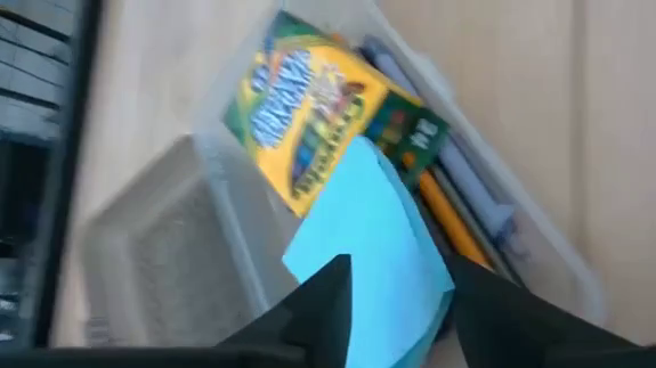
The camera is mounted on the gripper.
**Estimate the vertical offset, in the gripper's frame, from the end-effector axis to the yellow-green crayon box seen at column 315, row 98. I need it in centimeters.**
up: 4.5

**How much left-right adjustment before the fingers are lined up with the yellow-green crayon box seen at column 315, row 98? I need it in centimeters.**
left: 3.4

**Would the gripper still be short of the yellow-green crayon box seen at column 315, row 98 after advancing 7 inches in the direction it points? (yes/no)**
no

